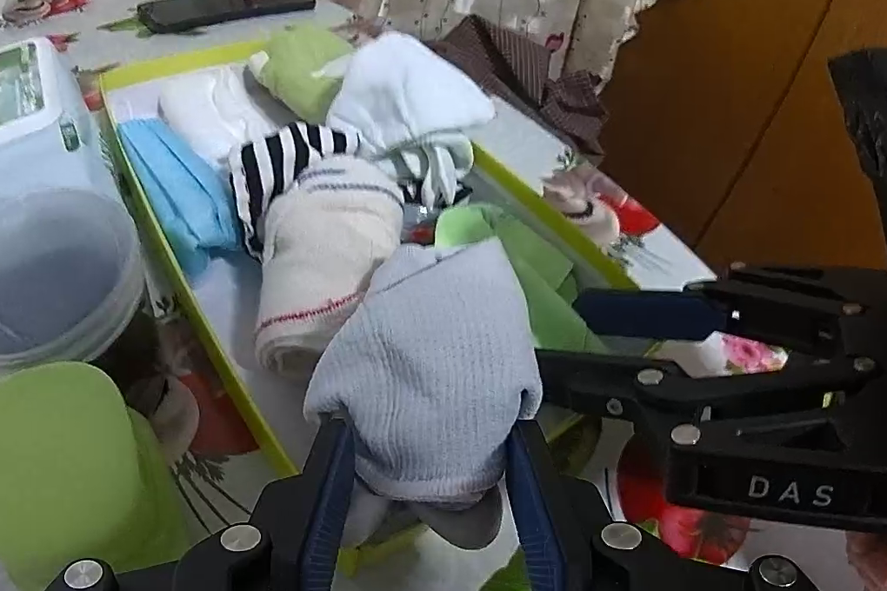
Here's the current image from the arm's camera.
Q: If the robot grabbed at the view's centre and missed the phone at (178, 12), on which side of the phone did that attempt land, right or left?
A: right
Q: Tapping the phone on its right edge sends it which way, away from the centre or toward the centre of the image?
A: away from the centre
